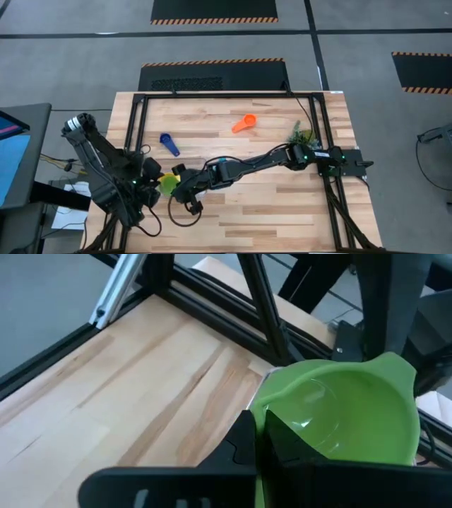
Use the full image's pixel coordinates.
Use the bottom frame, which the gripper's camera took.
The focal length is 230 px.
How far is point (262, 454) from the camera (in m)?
0.083
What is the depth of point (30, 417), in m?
0.224
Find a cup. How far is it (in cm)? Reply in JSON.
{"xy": [339, 413], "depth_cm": 12.7}
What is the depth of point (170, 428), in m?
0.262
